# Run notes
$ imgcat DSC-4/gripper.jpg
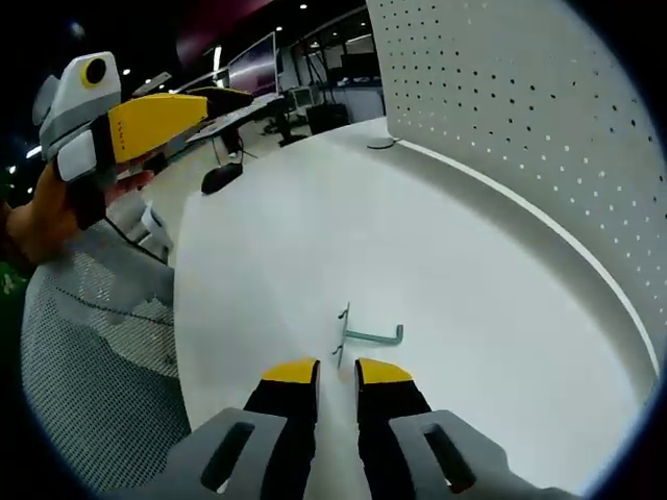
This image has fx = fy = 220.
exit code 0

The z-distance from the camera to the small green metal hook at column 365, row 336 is 141 mm.
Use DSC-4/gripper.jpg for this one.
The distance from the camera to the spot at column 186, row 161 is 4058 mm.
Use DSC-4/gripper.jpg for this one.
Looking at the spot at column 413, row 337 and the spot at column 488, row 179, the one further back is the spot at column 488, row 179.
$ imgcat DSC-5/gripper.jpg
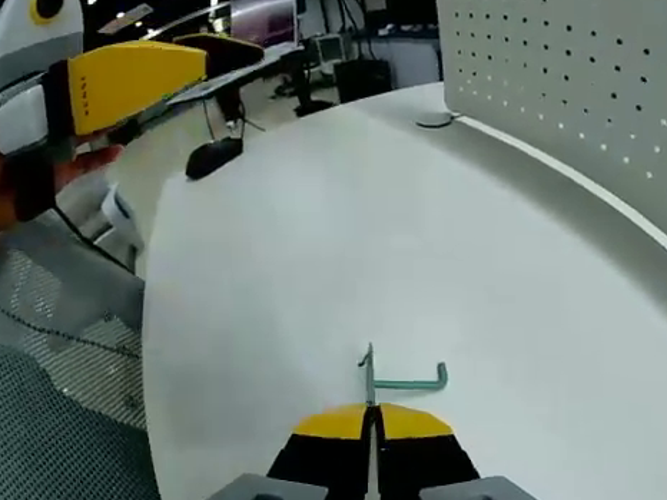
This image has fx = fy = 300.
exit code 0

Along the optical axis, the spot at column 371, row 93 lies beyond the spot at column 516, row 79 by 2025 mm.
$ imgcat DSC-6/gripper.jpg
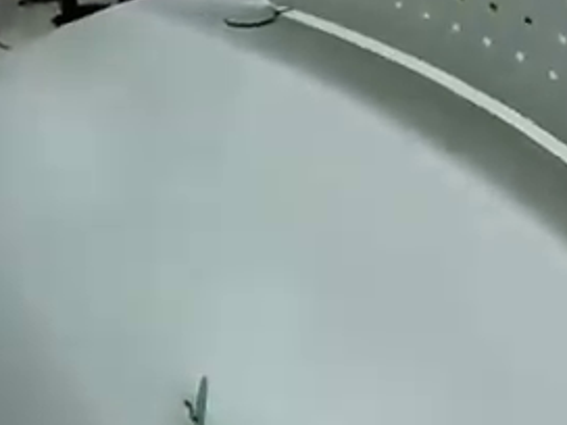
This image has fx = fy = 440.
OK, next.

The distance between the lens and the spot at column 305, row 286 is 182 mm.
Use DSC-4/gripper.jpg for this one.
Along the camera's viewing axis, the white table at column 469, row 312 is 139 mm out.
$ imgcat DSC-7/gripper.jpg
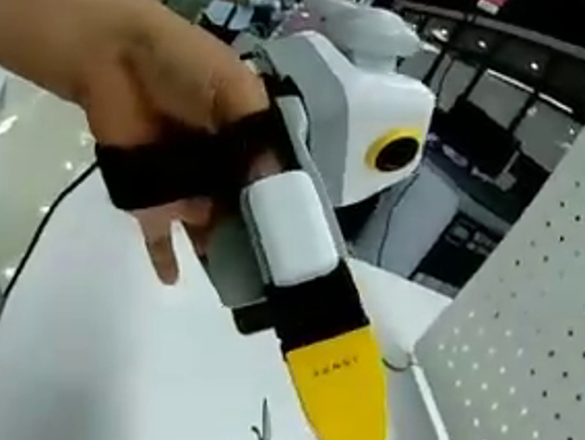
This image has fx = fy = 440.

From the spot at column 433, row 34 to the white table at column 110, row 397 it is 6036 mm.
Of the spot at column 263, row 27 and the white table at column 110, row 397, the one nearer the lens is the white table at column 110, row 397.
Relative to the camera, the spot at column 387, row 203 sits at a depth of 2545 mm.
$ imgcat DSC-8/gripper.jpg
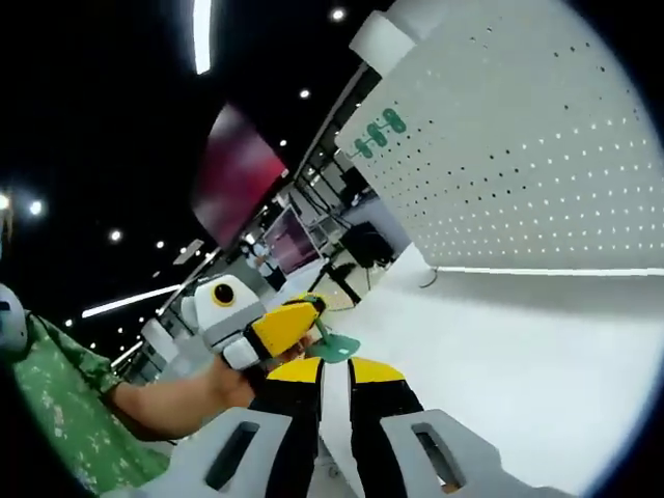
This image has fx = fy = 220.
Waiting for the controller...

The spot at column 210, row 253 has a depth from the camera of 5439 mm.
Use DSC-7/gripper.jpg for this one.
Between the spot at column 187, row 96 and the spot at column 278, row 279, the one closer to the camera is the spot at column 278, row 279.
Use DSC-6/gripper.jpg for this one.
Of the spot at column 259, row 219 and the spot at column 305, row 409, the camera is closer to the spot at column 305, row 409.
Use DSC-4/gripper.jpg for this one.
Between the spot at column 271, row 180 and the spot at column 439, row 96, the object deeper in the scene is the spot at column 271, row 180.
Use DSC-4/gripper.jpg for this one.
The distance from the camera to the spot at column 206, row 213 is 322 mm.
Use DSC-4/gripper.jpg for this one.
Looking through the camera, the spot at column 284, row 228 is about 245 mm away.
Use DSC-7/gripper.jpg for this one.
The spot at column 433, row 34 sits 5294 mm from the camera.
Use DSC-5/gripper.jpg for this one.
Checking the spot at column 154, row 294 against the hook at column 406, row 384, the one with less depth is the hook at column 406, row 384.
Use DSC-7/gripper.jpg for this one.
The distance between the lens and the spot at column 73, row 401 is 241 mm.
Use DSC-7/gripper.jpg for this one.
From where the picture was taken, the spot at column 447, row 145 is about 2835 mm away.
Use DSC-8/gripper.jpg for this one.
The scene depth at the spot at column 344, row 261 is 4026 mm.
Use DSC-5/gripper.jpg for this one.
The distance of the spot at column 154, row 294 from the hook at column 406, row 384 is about 230 mm.
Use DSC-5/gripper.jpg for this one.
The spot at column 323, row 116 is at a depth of 482 mm.
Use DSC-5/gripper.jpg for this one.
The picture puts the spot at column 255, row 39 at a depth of 649 mm.
